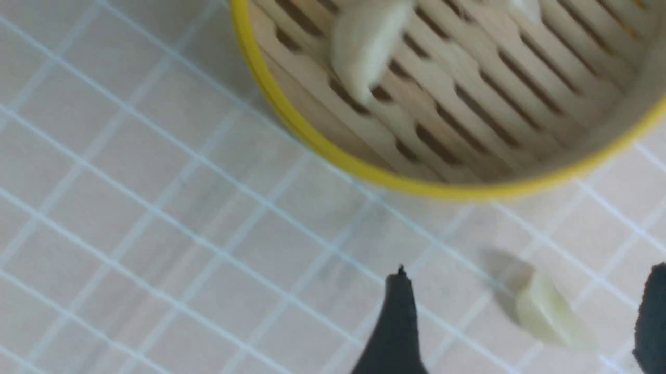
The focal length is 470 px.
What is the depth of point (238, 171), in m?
0.266
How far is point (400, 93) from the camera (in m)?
0.248
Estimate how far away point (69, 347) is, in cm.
27.4
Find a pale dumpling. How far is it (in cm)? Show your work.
Location: (371, 22)
Edge pixels: (334, 27), (391, 54)
Span in pixels = sqrt((391 - 334)^2 + (54 - 27)^2) = 63 px
Physical span ≈ 3.1 cm
Depth = focal length * physical span / span in pixels = 470 * 3.1 / 63 = 23.1 cm
